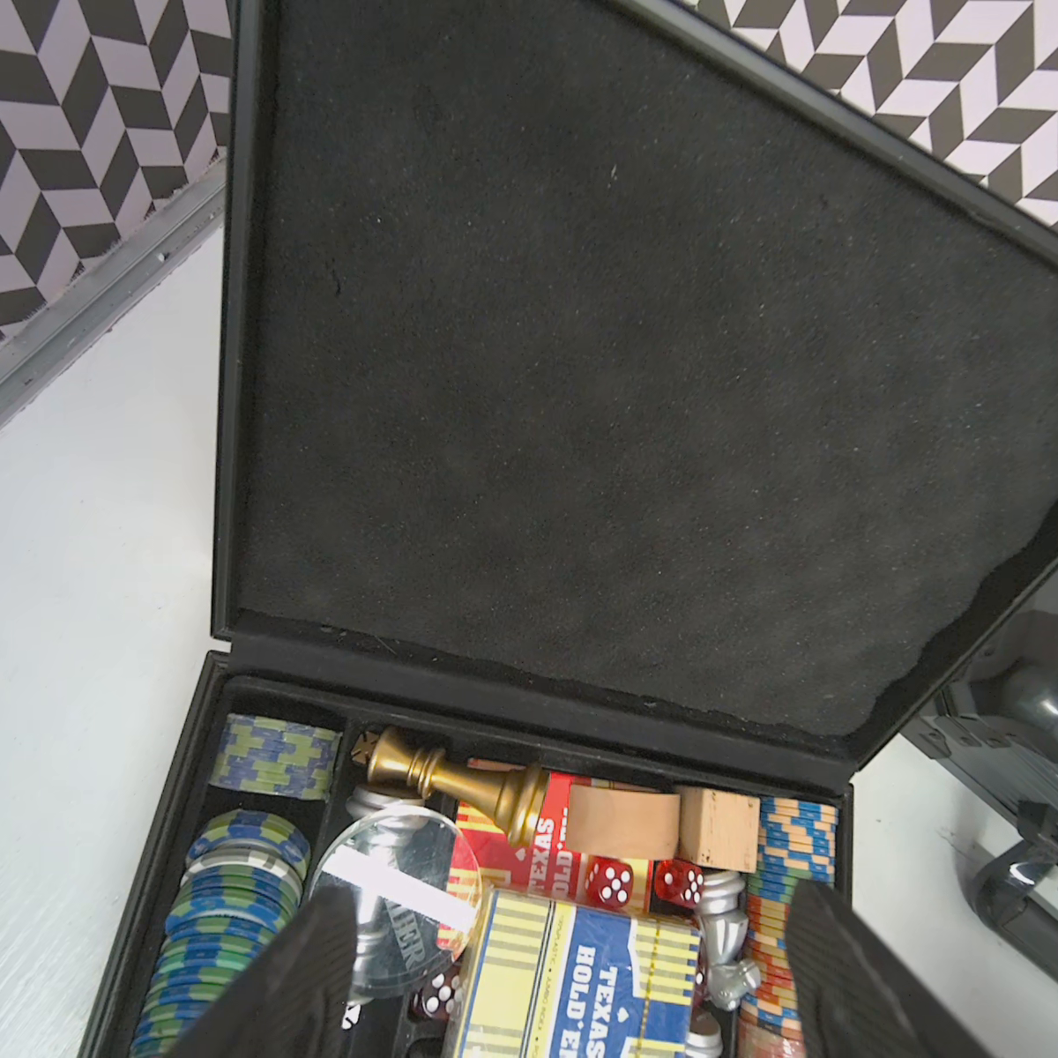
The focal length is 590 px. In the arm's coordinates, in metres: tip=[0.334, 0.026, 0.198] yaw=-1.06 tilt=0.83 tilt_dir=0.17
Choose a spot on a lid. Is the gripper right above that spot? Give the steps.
Lid: at (651, 365)
Going straight down, the gripper lands at: (373, 788)
Error right in the image ~ 0.060 m
Error up in the image ~ 0.122 m
Image right, in the arm's axes = (cos(yaw), sin(yaw)) = (cos(-1.06), sin(-1.06)) = (0.489, -0.872)
Image up, in the arm's axes = (-sin(yaw), cos(yaw)) = (0.872, 0.489)
Move = error right * image right + error up * image up = 0.060 * (0.489, -0.872) + 0.122 * (0.872, 0.489) = (0.136, 0.007) m
Target = tip + move = (0.334, 0.026) + (0.136, 0.007) = (0.470, 0.033) m
Distance to move = sqrt(0.136**2 + 0.007**2) = 0.136 m
Lined up (within 0.02 m)? 0.136 >= 0.02, so no
